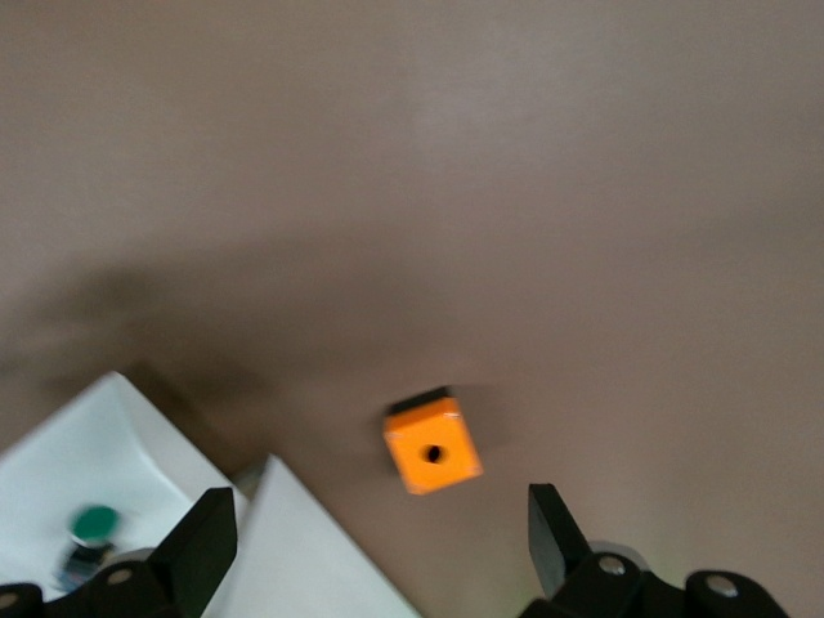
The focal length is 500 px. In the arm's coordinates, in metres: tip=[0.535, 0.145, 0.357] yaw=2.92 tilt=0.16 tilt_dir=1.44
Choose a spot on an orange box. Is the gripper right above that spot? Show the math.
Orange box: pixel (428, 438)
Going straight down, the gripper lands at: (395, 274)
Error right in the picture ≈ 0.031 m
Error up in the picture ≈ -0.154 m
Picture right, in the arm's axes = (cos(yaw), sin(yaw)) = (cos(2.92), sin(2.92)) = (-0.976, 0.220)
Picture up, in the arm's axes = (-sin(yaw), cos(yaw)) = (-0.220, -0.976)
Move = error right × picture right + error up × picture up = 0.031 × (-0.976, 0.220) + (-0.154) × (-0.220, -0.976) = (0.004, 0.157) m
New position = tip + move = (0.535, 0.145) + (0.004, 0.157) = (0.539, 0.302) m
Distance to move = √(0.004² + 0.157²) = 0.157 m
Lined up (within 0.02 m)? 0.157 ≥ 0.02, so no
